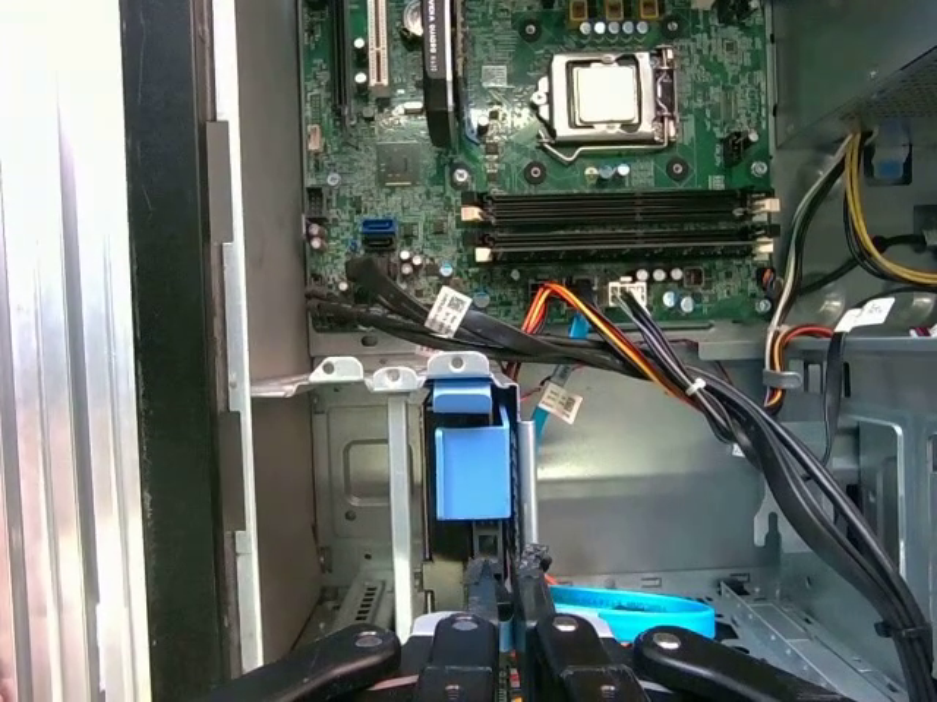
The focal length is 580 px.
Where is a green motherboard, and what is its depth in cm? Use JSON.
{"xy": [375, 168], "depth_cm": 30.1}
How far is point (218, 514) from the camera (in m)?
0.149
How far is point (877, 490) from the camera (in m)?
0.299
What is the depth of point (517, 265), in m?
0.301
